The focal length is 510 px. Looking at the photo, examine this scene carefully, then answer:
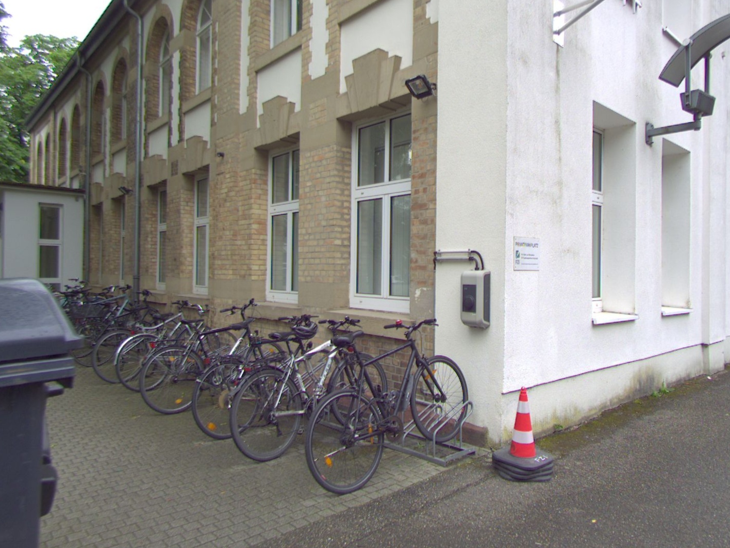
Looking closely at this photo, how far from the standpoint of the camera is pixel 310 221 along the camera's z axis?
22.0ft

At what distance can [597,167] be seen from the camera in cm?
652

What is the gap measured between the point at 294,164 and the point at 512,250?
13.5 feet

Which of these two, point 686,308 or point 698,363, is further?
point 698,363

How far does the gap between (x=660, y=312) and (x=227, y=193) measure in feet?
21.5

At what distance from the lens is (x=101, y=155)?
1454cm

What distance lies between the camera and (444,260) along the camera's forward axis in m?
4.83

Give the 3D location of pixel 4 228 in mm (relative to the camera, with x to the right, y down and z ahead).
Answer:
(-10067, -1230, 14575)

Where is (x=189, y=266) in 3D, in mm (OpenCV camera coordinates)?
(-3472, -153, 10264)

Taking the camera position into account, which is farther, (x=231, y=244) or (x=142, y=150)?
(x=142, y=150)

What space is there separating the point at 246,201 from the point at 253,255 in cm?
83

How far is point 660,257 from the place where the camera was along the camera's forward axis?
21.5ft

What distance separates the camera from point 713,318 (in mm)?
7705

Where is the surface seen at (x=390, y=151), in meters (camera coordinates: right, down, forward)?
(0.33, -1.54, 6.64)

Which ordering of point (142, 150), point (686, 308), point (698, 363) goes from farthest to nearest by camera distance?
point (142, 150), point (698, 363), point (686, 308)

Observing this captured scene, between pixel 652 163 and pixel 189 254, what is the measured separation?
26.8ft

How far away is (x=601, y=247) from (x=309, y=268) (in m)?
3.72

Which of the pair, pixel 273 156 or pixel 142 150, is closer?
pixel 273 156

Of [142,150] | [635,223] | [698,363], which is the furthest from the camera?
[142,150]

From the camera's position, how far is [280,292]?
7784 mm

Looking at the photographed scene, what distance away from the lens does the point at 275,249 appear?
320 inches

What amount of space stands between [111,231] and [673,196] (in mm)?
13105

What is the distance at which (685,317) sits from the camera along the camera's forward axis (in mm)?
7183
